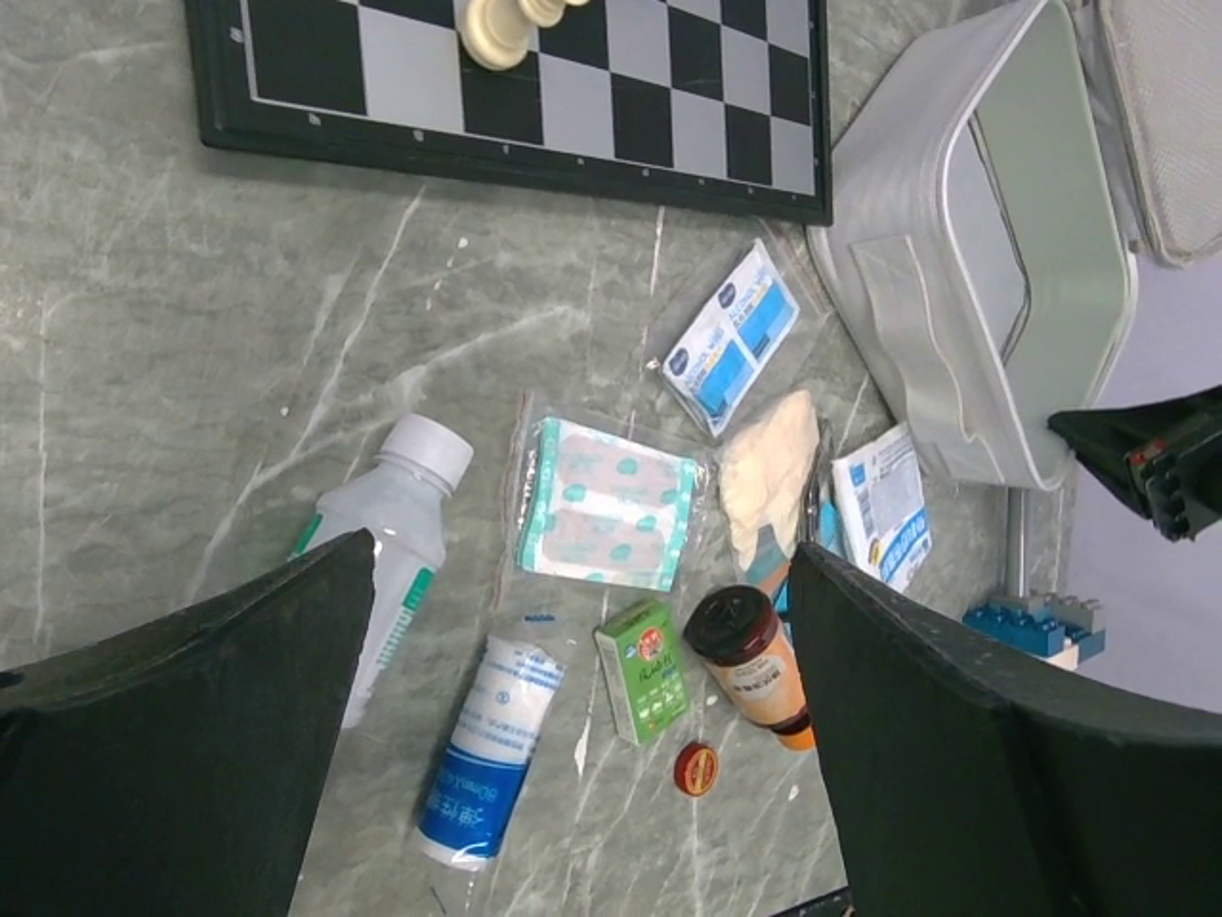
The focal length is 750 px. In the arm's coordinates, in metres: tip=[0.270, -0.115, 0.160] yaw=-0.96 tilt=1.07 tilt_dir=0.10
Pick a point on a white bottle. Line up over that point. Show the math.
White bottle: pixel (392, 501)
Spot straight below the gripper: (348, 515)
Gap right in the picture ~ 0.012 m
Gap up in the picture ~ 0.004 m
Picture right, in the arm's axes = (cos(yaw), sin(yaw)) = (cos(-0.96), sin(-0.96)) = (0.574, -0.819)
Picture up, in the arm's axes = (-sin(yaw), cos(yaw)) = (0.819, 0.574)
Move = gap right * picture right + gap up * picture up = 0.012 * (0.574, -0.819) + 0.004 * (0.819, 0.574) = (0.010, -0.008) m
Target = tip + move = (0.270, -0.115) + (0.010, -0.008) = (0.280, -0.123) m
Distance to move = sqrt(0.010**2 + (-0.008)**2) = 0.013 m
Already lined up (within 0.02 m)? 0.013 < 0.02, so yes
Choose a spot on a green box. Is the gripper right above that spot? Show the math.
Green box: pixel (638, 640)
Spot straight below the gripper: (348, 515)
Gap right in the picture ~ 0.141 m
Gap up in the picture ~ -0.065 m
Picture right, in the arm's axes = (cos(yaw), sin(yaw)) = (cos(-0.96), sin(-0.96)) = (0.574, -0.819)
Picture up, in the arm's axes = (-sin(yaw), cos(yaw)) = (0.819, 0.574)
Move = gap right * picture right + gap up * picture up = 0.141 * (0.574, -0.819) + (-0.065) * (0.819, 0.574) = (0.028, -0.153) m
Target = tip + move = (0.270, -0.115) + (0.028, -0.153) = (0.298, -0.268) m
Distance to move = sqrt(0.028**2 + (-0.153)**2) = 0.156 m
Lined up (within 0.02 m)? 0.156 >= 0.02, so no
